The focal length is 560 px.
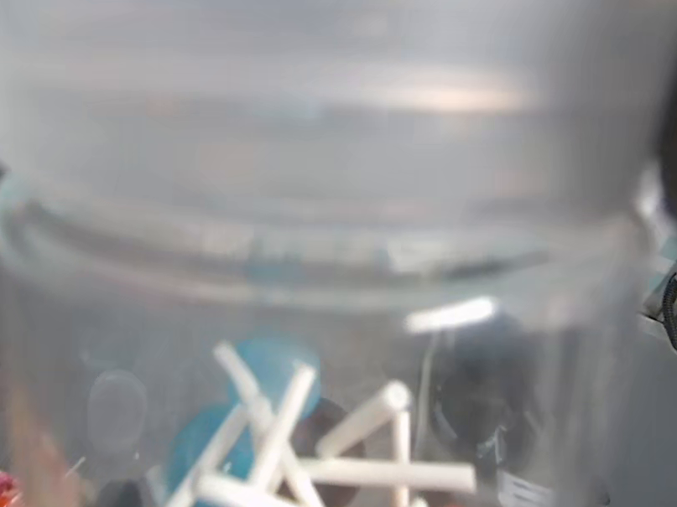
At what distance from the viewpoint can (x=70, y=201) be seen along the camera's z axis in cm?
5.8

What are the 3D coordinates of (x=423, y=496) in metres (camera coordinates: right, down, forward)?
(0.009, 0.026, 0.069)

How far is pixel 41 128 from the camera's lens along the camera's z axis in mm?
57

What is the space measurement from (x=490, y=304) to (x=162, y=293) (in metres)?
0.036

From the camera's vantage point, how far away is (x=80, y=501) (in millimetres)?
65

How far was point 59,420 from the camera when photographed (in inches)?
2.58

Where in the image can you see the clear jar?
(304,411)

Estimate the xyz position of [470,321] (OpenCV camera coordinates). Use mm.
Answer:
(14, 7, 66)

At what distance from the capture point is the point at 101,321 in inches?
2.38

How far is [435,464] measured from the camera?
0.070 meters

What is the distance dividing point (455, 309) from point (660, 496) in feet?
1.876

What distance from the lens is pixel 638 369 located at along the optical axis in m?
0.669

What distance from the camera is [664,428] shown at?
60.6 cm
